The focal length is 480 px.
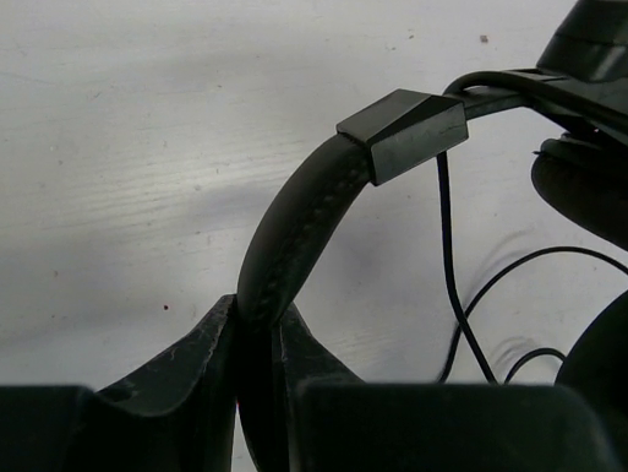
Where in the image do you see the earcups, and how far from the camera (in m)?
(615,201), 0.127 m

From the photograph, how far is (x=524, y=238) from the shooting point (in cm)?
33.5

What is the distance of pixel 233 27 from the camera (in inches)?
10.11

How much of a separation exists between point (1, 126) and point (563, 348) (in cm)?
37.1

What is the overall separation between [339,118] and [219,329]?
193 millimetres

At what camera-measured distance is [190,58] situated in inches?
9.74

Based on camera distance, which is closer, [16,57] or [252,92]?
[16,57]

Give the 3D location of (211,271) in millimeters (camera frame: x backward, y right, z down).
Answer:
(-250, -54, 19)

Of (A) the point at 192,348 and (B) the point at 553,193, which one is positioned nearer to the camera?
(A) the point at 192,348

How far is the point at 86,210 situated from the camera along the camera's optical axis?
226mm

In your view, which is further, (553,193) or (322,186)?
(553,193)

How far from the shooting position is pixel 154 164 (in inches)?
9.41

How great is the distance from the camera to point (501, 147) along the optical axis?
32.8 centimetres

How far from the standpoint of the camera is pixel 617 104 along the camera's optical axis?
12.4 cm

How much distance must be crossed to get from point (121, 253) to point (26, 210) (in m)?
0.048

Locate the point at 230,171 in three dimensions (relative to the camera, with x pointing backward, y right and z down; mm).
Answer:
(-255, -44, -34)

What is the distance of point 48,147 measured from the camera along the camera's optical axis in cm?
21.9

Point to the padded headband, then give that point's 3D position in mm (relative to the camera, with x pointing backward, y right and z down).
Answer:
[296,218], at (-113, -4, -4)

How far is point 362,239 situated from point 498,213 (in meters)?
0.102
